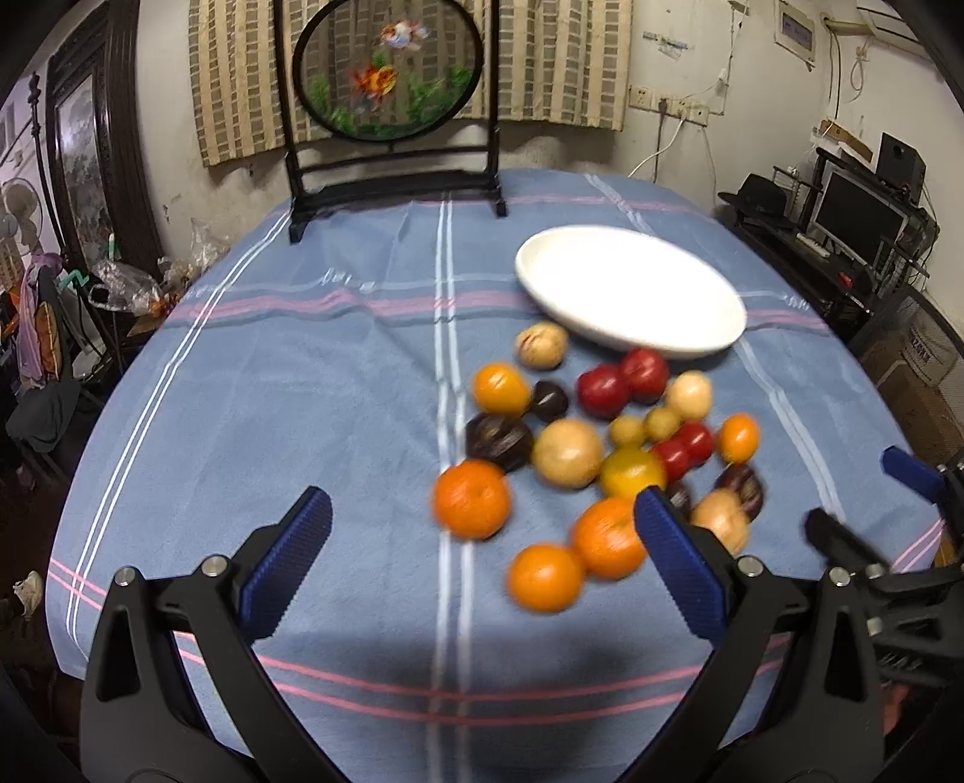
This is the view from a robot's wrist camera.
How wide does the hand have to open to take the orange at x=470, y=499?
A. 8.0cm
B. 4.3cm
B. 4.3cm

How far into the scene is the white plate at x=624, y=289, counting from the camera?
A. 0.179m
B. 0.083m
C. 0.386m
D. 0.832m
C. 0.386m

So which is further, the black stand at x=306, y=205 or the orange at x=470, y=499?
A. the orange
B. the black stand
B. the black stand

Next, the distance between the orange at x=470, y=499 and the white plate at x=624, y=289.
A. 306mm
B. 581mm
A. 306mm

